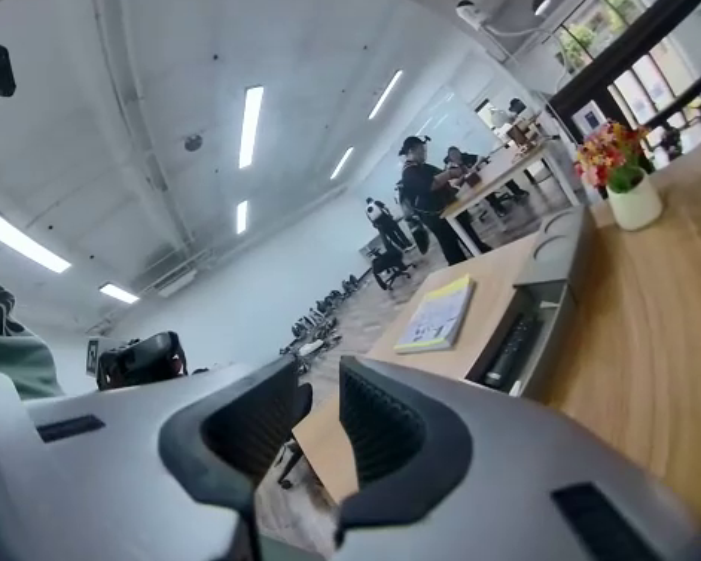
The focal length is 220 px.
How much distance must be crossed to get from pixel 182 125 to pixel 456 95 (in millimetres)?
5016

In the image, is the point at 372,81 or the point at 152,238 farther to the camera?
the point at 372,81

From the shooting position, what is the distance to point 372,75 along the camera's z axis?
12.521 ft

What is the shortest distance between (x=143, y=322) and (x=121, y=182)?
365.4cm

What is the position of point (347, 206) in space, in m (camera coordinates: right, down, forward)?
(-0.056, -2.166, 6.326)

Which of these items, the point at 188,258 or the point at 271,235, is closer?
the point at 188,258

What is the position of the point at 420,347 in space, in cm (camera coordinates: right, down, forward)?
(17.8, 17.1, 56.7)

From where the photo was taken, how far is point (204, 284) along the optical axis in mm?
4687

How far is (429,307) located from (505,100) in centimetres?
763.6

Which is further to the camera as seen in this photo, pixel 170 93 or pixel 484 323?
pixel 170 93

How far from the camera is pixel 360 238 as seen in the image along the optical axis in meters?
6.563

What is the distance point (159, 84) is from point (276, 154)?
297.3cm

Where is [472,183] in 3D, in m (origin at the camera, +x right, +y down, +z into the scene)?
(1.126, -0.835, 1.823)

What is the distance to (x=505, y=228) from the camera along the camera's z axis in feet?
7.942

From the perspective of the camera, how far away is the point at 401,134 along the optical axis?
4.740m

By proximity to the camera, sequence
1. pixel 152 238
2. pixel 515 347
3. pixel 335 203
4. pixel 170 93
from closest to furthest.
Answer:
pixel 515 347, pixel 170 93, pixel 152 238, pixel 335 203

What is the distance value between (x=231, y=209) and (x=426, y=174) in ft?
14.834

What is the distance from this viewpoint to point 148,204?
7.777ft

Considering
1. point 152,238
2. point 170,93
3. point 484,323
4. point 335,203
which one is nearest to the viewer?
point 484,323

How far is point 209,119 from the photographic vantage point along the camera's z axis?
2185 mm

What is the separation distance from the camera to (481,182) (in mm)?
1674

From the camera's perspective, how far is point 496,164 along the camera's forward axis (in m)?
1.760

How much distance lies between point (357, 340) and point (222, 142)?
3.652m
